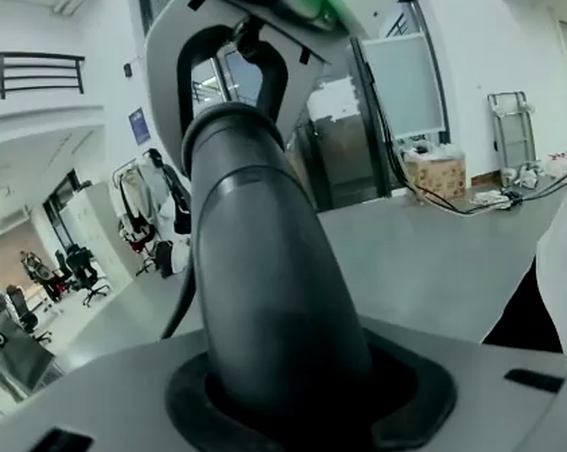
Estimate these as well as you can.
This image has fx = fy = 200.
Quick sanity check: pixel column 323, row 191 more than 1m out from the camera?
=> yep
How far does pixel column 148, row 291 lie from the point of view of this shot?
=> 234.0cm
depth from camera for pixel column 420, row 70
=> 173.9cm
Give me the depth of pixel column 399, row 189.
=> 241.5cm
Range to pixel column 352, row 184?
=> 256.7cm
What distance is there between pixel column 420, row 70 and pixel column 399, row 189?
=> 154.9cm
